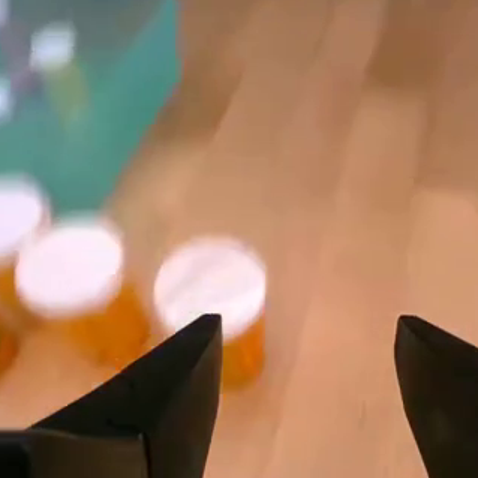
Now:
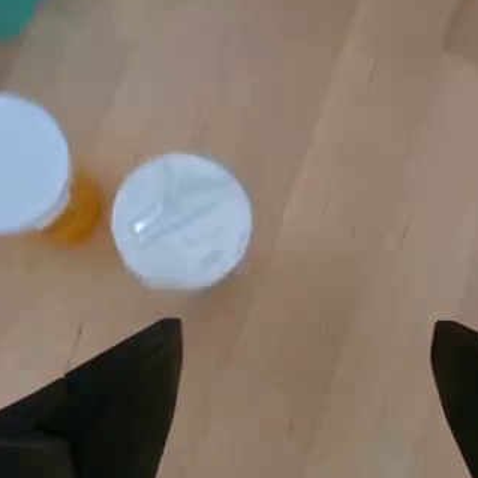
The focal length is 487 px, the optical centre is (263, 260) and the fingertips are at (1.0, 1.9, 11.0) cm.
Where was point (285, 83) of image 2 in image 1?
[292, 220]
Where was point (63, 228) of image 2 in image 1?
[116, 330]
